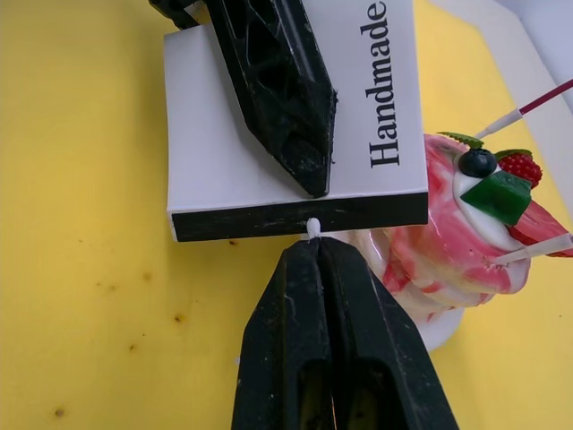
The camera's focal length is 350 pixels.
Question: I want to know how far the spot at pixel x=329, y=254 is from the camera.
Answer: 85 millimeters

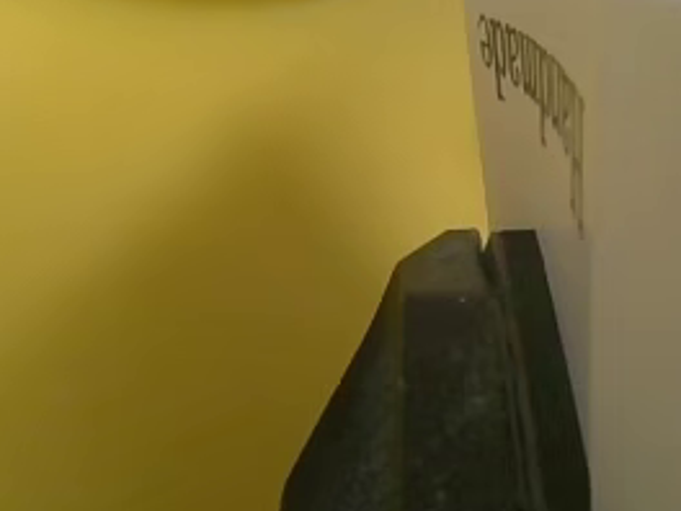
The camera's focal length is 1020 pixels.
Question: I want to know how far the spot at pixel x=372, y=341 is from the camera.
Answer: 79 millimeters

